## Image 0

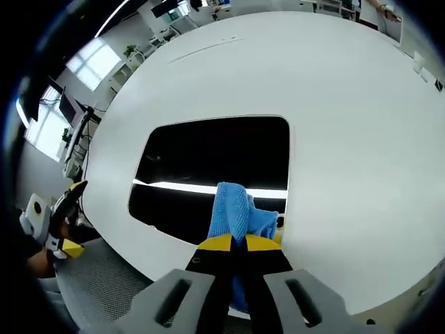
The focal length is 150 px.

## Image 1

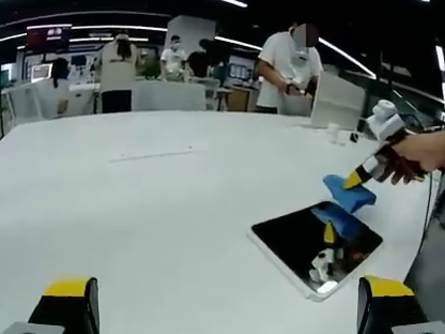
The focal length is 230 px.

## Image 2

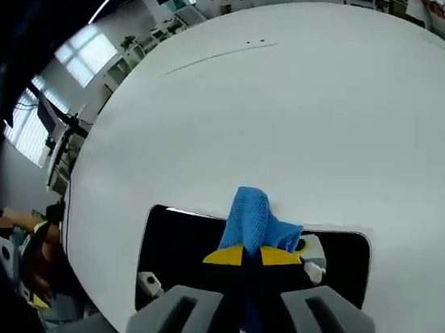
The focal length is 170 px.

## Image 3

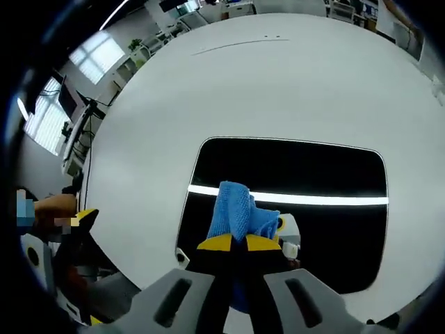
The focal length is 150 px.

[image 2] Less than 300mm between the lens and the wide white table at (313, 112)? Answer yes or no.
yes
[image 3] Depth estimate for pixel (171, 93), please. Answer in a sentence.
The distance from the camera to pixel (171, 93) is 252mm.
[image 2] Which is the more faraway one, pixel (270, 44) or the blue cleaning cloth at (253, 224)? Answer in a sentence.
Comparing pixel (270, 44) with the blue cleaning cloth at (253, 224), the object at greater depth is pixel (270, 44).
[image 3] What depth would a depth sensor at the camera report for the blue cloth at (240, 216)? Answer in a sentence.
The distance from the camera to the blue cloth at (240, 216) comes out to 104mm.
